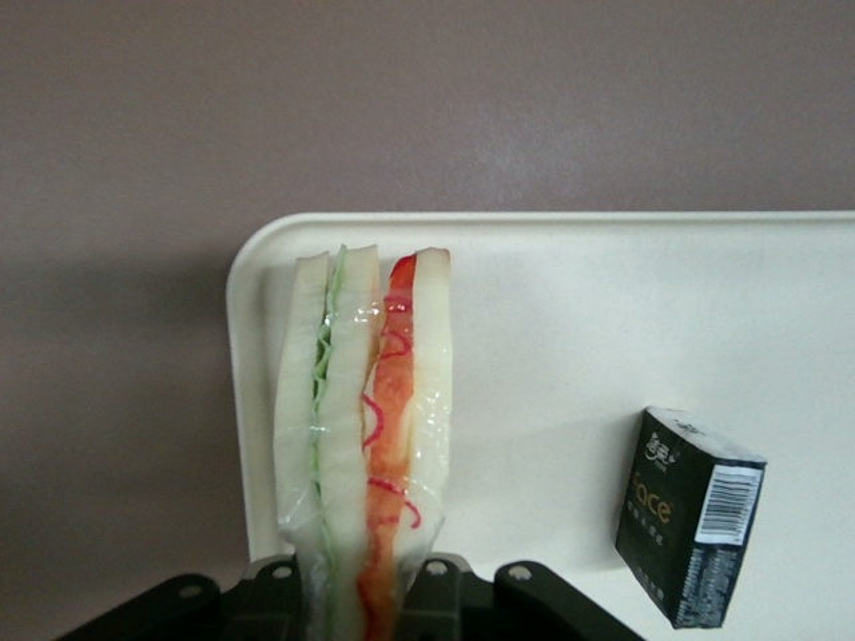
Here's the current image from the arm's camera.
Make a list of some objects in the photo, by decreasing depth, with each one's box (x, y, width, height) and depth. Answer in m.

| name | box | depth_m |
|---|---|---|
| white tray | [227, 212, 628, 429] | 0.235 |
| small black box | [616, 407, 151, 222] | 0.204 |

